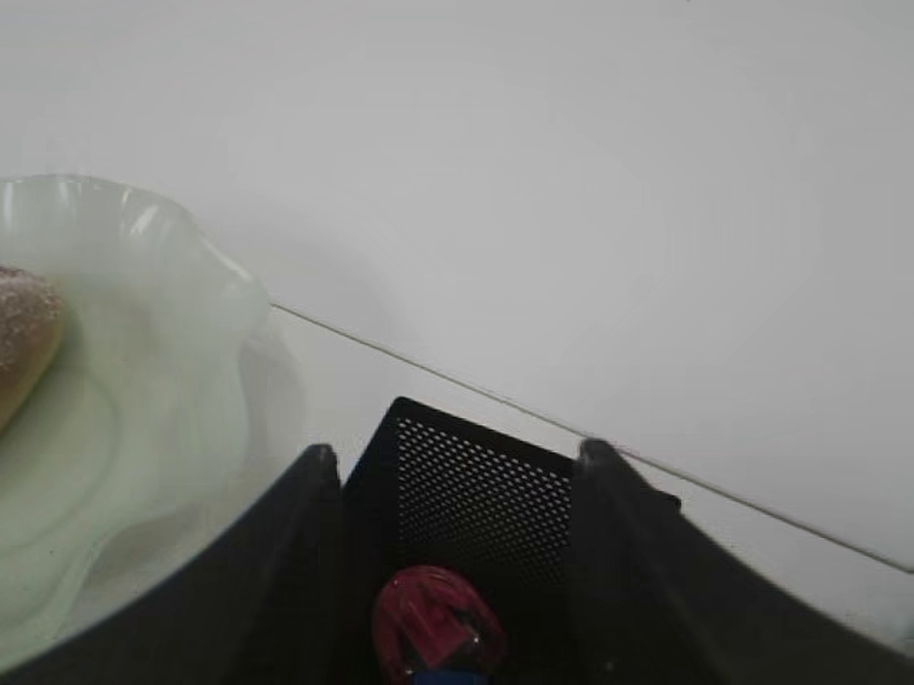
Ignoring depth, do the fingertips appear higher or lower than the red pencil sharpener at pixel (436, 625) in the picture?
Higher.
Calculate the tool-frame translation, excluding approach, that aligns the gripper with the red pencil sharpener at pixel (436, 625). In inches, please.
0.2 in left, then 4.0 in down.
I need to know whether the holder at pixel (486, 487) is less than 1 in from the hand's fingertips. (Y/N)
N.
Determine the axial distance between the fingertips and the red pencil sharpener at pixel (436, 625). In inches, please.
2.2 in.
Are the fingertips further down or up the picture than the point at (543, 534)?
Up.
